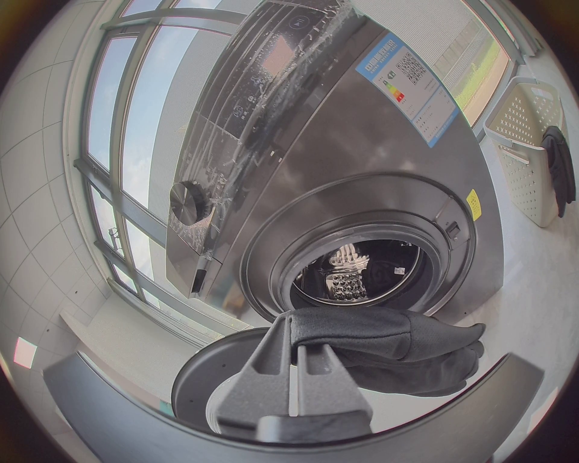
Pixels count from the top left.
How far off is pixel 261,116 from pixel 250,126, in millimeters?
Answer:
approximately 14 millimetres
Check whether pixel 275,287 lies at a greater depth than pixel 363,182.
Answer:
yes
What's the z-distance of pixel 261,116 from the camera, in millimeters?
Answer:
approximately 122 millimetres
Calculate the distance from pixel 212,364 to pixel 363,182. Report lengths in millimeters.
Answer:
approximately 418 millimetres
